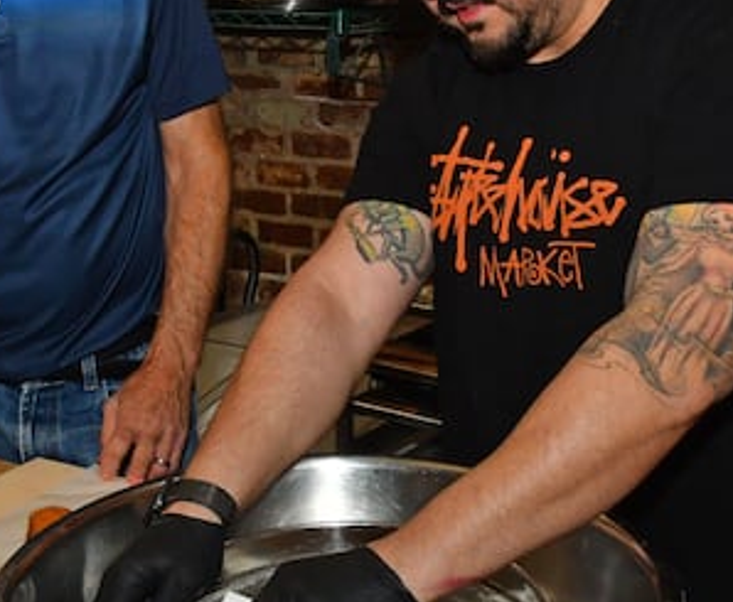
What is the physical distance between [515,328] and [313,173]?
185cm

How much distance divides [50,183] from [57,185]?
0.04ft

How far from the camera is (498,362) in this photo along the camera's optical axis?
5.34ft

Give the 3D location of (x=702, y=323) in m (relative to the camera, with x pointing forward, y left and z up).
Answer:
(1.28, -0.28, -0.02)

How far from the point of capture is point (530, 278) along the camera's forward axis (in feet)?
5.15

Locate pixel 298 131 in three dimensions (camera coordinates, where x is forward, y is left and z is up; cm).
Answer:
(341, 16, 39)

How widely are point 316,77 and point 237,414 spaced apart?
2.00 metres

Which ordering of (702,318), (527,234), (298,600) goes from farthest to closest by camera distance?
(527,234), (702,318), (298,600)

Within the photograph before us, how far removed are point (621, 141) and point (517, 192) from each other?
13 centimetres

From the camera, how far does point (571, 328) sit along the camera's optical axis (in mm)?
1556

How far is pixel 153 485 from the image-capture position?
1329 mm

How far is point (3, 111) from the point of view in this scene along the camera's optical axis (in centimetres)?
201

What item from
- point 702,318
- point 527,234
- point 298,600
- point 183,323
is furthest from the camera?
point 183,323

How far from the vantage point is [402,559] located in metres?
1.13

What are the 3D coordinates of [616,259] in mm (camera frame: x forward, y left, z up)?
(1507, -247, 42)

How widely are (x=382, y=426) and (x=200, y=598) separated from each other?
1.77 metres

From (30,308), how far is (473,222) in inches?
28.9

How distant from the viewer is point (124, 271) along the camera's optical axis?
208 centimetres

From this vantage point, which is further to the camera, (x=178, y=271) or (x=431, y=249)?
(x=178, y=271)

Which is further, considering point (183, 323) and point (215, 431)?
point (183, 323)

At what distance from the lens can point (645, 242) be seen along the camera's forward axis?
4.49 feet

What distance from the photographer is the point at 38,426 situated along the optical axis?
206cm

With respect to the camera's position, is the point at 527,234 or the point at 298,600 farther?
the point at 527,234
